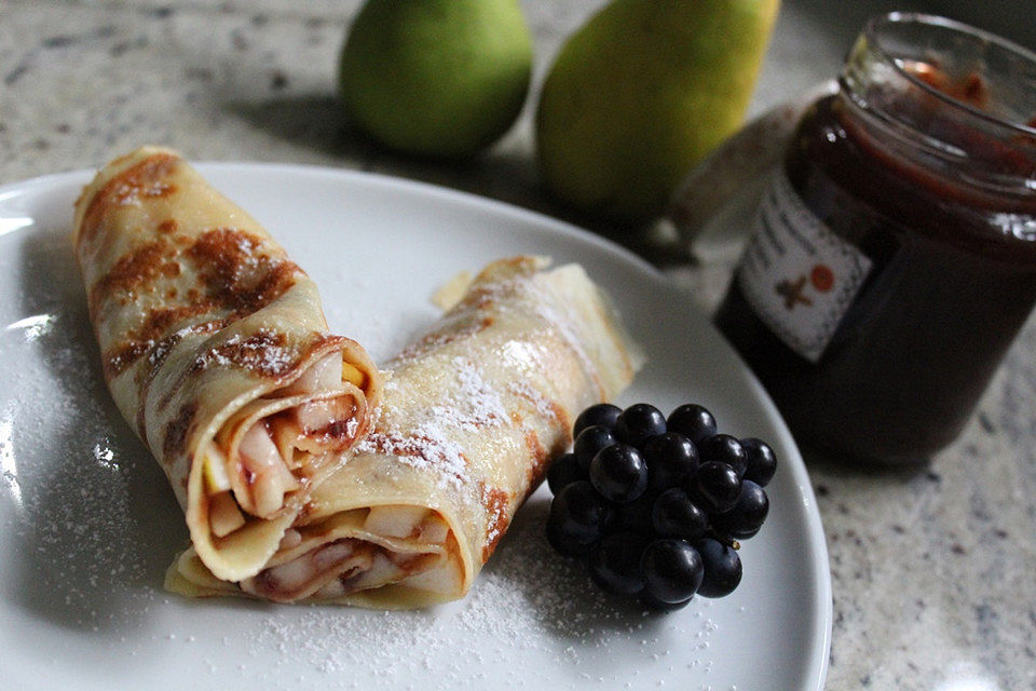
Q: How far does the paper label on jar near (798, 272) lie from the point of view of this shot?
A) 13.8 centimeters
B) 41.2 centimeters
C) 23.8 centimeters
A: B)
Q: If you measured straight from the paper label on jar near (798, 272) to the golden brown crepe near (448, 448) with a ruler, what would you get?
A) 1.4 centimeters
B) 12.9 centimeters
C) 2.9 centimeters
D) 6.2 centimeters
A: B)
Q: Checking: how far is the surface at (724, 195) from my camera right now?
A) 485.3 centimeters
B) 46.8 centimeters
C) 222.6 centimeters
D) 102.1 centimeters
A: B)
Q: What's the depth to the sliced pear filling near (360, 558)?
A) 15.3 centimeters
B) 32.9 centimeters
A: B)
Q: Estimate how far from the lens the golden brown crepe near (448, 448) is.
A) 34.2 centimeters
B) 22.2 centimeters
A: A)
